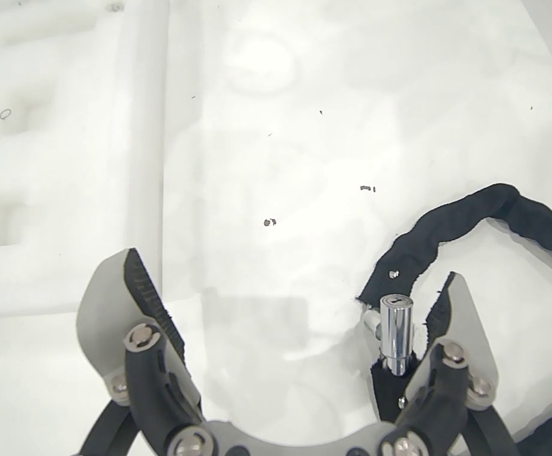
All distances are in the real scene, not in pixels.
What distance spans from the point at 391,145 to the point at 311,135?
6.6 centimetres

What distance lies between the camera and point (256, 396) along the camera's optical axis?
183mm

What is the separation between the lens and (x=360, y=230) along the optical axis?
21.2cm

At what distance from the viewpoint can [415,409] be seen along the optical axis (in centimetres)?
6.6

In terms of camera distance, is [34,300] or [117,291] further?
[34,300]

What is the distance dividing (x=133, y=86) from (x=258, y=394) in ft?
0.767

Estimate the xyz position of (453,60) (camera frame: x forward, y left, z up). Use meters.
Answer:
(0.252, -0.159, 0.151)

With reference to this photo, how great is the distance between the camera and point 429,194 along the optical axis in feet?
0.706

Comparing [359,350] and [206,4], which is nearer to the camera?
[359,350]

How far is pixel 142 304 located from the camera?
9.5cm

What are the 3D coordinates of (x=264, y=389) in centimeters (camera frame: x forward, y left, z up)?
(18.4, 0.9, -10.9)

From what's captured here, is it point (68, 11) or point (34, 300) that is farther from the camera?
point (68, 11)

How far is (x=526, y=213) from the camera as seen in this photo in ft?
0.576

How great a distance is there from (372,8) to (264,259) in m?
0.261

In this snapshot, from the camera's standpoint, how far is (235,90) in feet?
0.860

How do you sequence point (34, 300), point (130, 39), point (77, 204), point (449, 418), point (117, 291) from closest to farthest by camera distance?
point (449, 418) < point (117, 291) < point (34, 300) < point (77, 204) < point (130, 39)

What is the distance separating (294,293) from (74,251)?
148 mm

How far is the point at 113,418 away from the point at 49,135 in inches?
9.15

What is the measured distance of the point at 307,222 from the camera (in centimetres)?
21.8

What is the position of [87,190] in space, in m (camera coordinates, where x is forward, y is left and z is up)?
(0.205, 0.129, 0.025)

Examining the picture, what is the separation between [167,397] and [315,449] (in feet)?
0.127

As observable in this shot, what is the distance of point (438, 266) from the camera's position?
7.80 inches

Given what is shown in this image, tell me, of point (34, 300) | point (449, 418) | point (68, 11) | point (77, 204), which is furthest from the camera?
point (68, 11)
